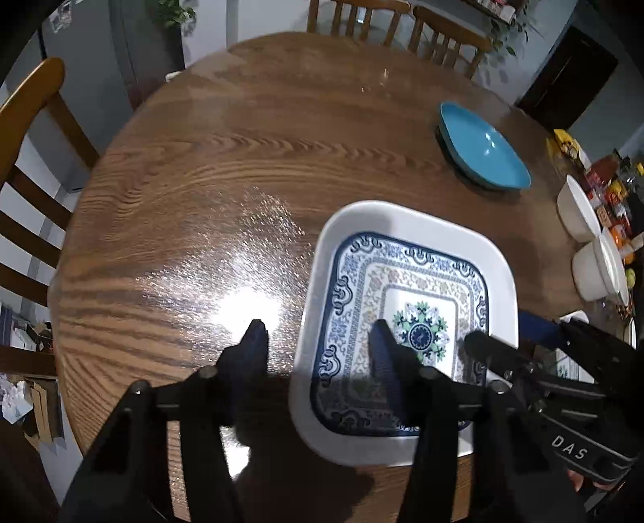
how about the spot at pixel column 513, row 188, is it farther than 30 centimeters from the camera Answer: No.
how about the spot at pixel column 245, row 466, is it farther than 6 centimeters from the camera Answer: Yes.
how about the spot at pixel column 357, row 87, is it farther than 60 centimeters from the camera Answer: No.
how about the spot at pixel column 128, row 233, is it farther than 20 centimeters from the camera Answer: No.
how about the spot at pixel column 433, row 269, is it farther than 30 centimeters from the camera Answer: No.
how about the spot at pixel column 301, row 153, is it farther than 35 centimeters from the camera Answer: No.
